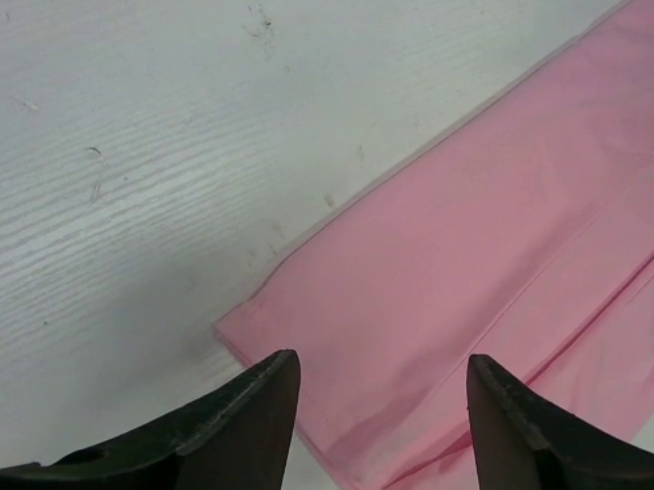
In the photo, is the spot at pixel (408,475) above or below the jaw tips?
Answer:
The spot at pixel (408,475) appears below the jaw tips in the photo.
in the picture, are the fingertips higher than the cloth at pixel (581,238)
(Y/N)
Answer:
N.
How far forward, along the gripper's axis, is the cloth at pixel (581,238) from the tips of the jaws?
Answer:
That'd be 16.2 centimetres.
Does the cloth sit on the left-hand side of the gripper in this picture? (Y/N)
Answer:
N.
